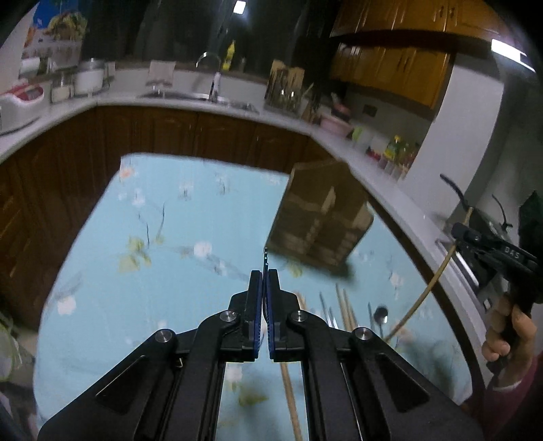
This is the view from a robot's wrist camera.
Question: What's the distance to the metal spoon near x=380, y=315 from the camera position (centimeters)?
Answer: 30.4 cm

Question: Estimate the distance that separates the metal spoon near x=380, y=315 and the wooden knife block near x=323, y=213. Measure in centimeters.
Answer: 21.6 cm

